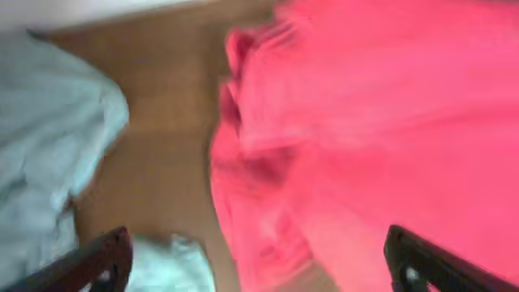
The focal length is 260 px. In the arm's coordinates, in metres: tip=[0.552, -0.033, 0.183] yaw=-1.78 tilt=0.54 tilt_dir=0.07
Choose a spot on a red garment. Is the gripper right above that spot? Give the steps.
Red garment: at (366, 141)
Spot straight below the gripper: (288, 188)
Offset right in the picture ~ 0.080 m
Offset up in the picture ~ 0.050 m
Picture right, in the arm's axes = (cos(yaw), sin(yaw)) = (cos(-1.78), sin(-1.78)) = (-0.208, -0.978)
Picture up, in the arm's axes = (-sin(yaw), cos(yaw)) = (0.978, -0.208)
Move = offset right * picture right + offset up * picture up = 0.080 * (-0.208, -0.978) + 0.050 * (0.978, -0.208) = (0.032, -0.089) m
New position = tip + move = (0.552, -0.033) + (0.032, -0.089) = (0.584, -0.122) m
Distance to move = sqrt(0.032**2 + (-0.089)**2) = 0.095 m
Lined up (within 0.02 m)? 0.095 >= 0.02, so no
